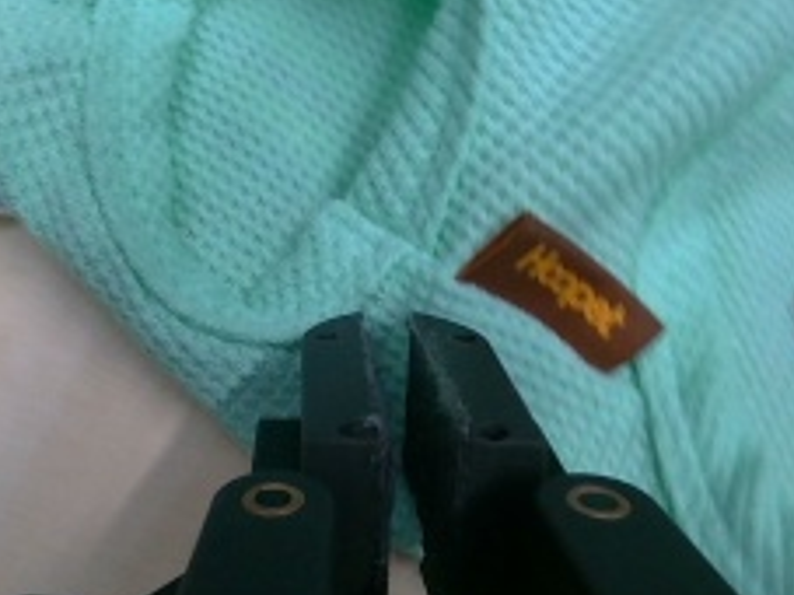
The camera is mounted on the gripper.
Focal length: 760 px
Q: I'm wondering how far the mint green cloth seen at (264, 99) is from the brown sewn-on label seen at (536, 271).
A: Estimated: 1.8 in.
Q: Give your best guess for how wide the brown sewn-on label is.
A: Maybe 0.4 in.
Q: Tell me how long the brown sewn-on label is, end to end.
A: Maybe 1.0 in.
